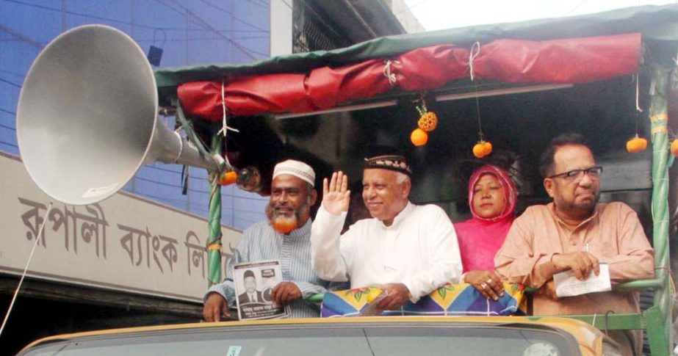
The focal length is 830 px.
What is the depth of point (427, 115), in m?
4.28
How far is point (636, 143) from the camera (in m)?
4.02
